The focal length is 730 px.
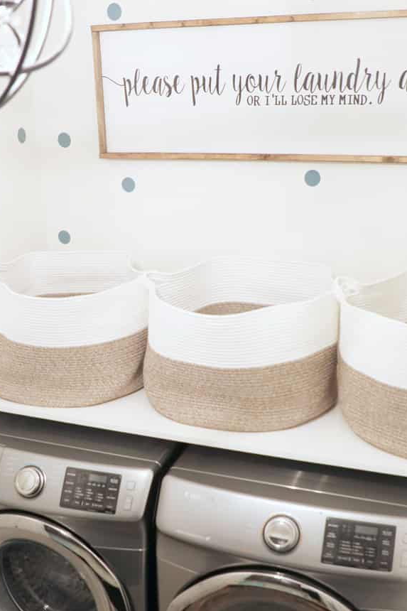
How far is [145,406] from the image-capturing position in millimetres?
1593

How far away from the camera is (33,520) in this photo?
1505 mm

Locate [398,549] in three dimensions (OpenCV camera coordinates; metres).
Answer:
(0.35, 0.43, 1.29)

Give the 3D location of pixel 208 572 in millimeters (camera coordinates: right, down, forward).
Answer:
(11, 526, 1401)

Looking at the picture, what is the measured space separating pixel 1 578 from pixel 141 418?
58 centimetres

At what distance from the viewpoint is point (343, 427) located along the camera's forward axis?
1.49m

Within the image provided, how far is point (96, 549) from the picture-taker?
1478 millimetres

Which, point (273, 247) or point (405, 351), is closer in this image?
point (405, 351)

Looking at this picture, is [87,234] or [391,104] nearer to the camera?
[391,104]

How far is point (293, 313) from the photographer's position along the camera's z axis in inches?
56.2

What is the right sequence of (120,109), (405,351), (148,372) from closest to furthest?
1. (405,351)
2. (148,372)
3. (120,109)

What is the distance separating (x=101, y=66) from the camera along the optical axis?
6.10 feet

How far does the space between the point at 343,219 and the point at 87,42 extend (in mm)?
769

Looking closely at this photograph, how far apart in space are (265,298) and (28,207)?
68 cm

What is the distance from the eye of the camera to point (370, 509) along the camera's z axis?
1341 millimetres

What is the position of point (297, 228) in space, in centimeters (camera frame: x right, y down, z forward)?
(22, -18, 179)

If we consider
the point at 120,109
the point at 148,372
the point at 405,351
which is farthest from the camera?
the point at 120,109

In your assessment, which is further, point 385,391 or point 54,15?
point 54,15

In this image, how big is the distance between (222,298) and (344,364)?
1.52 feet

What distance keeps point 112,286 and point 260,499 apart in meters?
0.77

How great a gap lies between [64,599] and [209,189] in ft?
3.52

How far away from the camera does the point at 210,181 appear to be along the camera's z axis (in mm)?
1842

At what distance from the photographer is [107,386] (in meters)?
1.59
